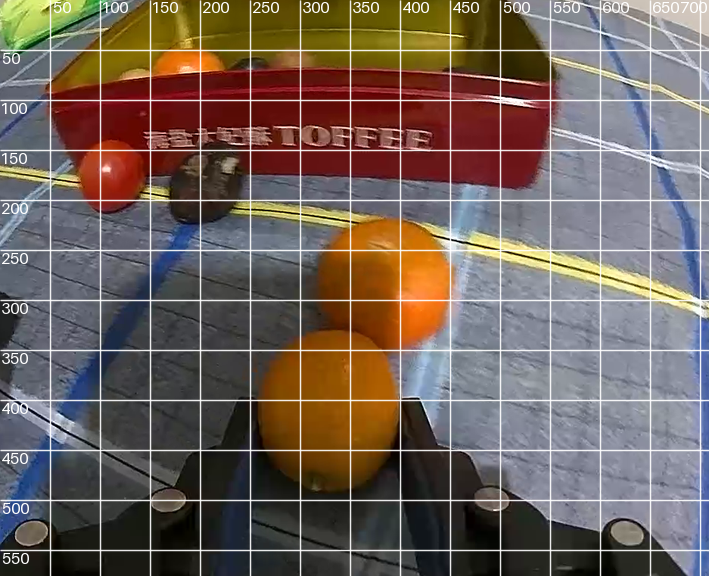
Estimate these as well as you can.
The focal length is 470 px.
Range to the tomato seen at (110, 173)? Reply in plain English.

In this image, the depth of the tomato seen at (110, 173) is roughly 17.0 cm.

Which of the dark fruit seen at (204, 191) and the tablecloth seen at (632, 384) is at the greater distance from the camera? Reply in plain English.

Of the two, the dark fruit seen at (204, 191) and the tablecloth seen at (632, 384), the farther is the dark fruit.

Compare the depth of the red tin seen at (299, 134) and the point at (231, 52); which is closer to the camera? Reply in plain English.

The nearer to the camera, of the red tin seen at (299, 134) and the point at (231, 52), is the red tin seen at (299, 134).

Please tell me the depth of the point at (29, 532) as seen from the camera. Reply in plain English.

In camera coordinates, the point at (29, 532) has a depth of 5.8 cm.

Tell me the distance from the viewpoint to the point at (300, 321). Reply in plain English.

From the lens, the point at (300, 321) is about 15.2 cm away.

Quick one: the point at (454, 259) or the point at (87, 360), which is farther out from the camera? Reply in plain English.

Of the pair the point at (87, 360) and the point at (454, 259), the one farther out is the point at (454, 259).

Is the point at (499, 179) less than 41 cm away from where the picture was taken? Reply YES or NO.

YES.

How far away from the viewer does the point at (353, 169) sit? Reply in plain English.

The camera depth at the point at (353, 169) is 19.4 cm.

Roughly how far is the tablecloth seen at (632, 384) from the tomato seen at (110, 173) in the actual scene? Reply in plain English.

Taking depth into account, the tablecloth seen at (632, 384) and the tomato seen at (110, 173) are 21.4 cm apart.

